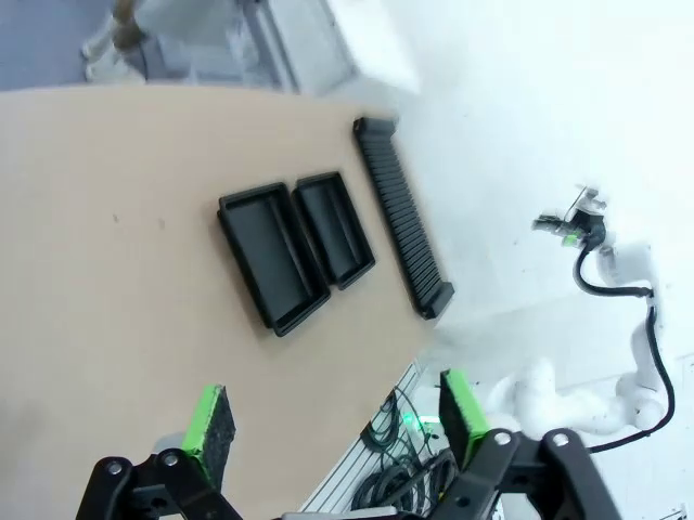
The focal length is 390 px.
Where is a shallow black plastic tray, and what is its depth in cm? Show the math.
Location: (280, 271)
Edge pixels: (247, 190), (301, 321)
Span in the image = sqrt((301 - 247)^2 + (321 - 190)^2) = 142 px
Actual span: about 19.1 cm
Distance from the camera = focal length * actual span / span in the image = 390 * 19.1 / 142 = 52.5 cm
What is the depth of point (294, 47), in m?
2.156
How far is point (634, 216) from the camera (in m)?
1.528
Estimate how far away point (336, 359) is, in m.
0.613
